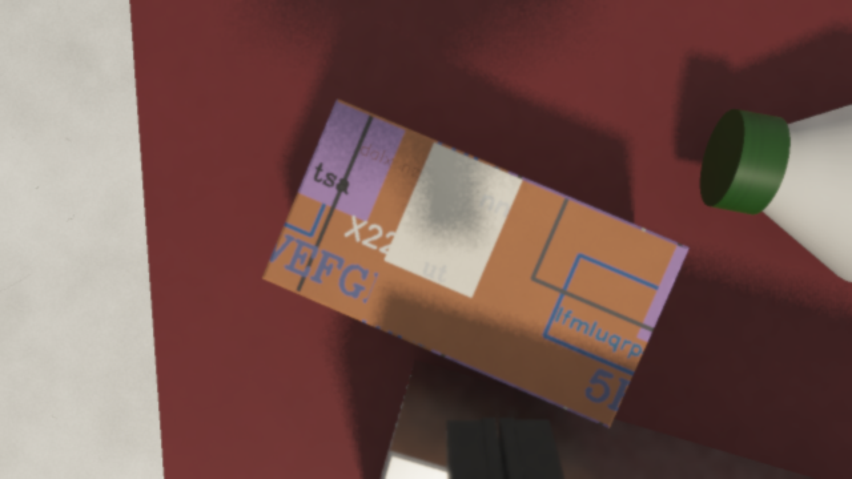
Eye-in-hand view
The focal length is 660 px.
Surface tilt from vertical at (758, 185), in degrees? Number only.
58

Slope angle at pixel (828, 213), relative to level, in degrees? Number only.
48

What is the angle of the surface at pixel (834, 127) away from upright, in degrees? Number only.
37

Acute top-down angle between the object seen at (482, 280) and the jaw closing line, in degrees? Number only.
24

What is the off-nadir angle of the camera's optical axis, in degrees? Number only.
2

